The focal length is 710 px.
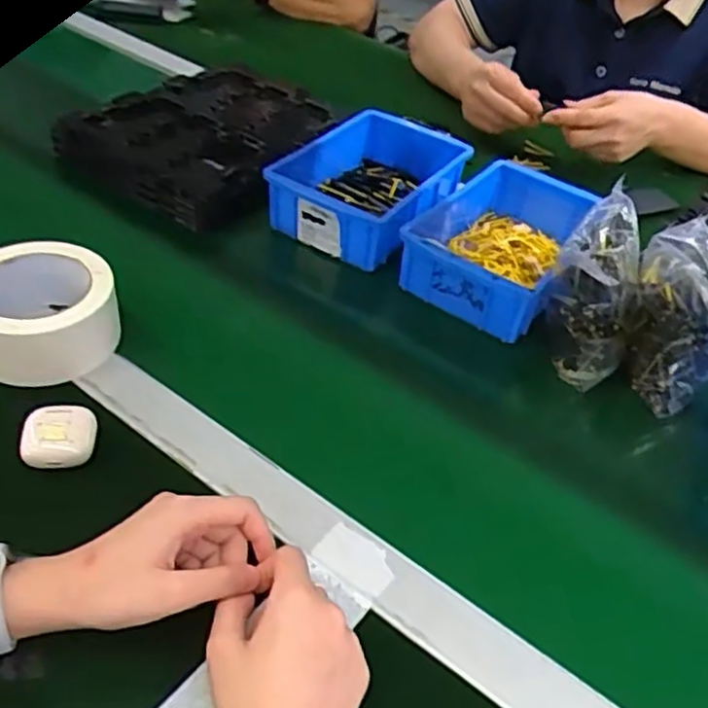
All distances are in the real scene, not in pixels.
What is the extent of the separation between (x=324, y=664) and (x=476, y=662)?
0.355 ft

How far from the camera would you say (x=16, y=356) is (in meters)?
0.509

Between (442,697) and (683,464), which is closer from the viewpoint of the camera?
(442,697)

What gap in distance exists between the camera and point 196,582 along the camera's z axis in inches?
15.31

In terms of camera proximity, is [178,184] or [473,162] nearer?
[178,184]

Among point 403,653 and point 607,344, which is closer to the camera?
point 403,653

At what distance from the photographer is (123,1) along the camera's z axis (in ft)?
3.296

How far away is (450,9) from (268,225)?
1.998ft

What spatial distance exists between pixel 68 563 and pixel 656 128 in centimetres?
80.4

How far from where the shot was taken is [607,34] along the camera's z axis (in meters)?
1.115

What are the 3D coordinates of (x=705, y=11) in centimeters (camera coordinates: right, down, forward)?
(50.9, -49.6, 103.2)

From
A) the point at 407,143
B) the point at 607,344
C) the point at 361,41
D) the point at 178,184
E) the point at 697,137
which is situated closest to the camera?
the point at 607,344

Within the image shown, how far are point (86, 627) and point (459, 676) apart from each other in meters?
0.209

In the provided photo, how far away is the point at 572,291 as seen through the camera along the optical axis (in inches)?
23.24

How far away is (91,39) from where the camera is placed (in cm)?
97.2

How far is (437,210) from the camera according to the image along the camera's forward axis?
68.4 centimetres

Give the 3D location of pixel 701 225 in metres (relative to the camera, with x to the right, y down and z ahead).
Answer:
(0.312, -0.116, 0.641)

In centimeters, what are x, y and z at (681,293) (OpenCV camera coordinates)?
(28.3, -5.3, 61.8)

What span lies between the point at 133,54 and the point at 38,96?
10.01 inches

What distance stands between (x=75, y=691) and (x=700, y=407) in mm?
562

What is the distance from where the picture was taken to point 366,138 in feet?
2.639

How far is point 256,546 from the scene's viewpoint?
0.425 metres

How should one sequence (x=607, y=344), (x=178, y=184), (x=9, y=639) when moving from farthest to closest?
(x=178, y=184) > (x=607, y=344) > (x=9, y=639)
